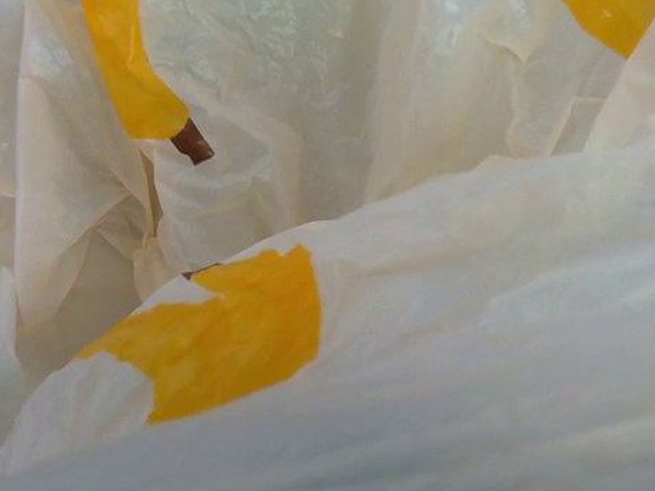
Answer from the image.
How far off is the plastic bag at pixel (361, 85) from the hand's fingertips? A rough figure will do.
7 centimetres
